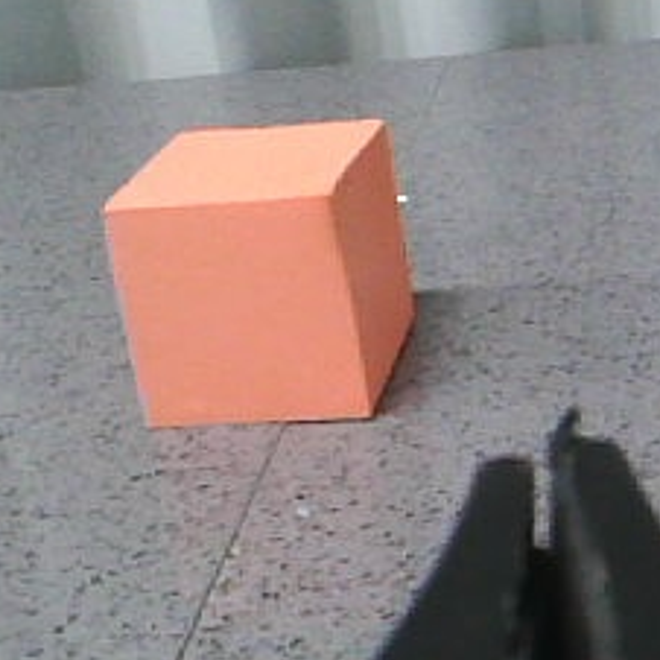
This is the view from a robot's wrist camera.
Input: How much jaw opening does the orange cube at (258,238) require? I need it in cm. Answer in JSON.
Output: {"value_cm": 8.1}
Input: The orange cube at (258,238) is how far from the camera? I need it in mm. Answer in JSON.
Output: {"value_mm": 355}
